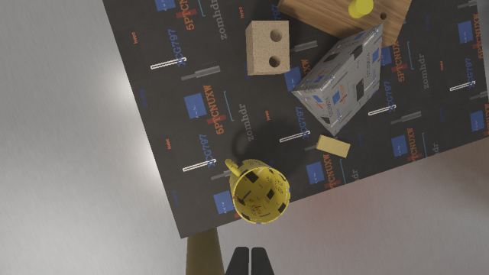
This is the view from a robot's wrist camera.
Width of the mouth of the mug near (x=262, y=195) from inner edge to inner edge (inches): 3.6 inches
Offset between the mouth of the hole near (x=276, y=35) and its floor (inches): 0.5 inches
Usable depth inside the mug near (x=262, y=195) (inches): 3.4 inches
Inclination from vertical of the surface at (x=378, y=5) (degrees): 90°
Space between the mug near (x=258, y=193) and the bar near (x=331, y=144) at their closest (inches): 4.0 inches
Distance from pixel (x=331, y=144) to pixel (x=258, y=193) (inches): 6.9 inches
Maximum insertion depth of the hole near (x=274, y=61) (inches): 1.1 inches
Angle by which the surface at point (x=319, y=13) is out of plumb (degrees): 1°
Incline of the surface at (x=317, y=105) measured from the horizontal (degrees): 90°
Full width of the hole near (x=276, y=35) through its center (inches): 0.8 inches
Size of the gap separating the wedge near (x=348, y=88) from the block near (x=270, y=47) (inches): 1.5 inches
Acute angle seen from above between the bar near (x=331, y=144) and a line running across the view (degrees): 18°
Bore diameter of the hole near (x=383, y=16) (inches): 0.5 inches
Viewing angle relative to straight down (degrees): 12°
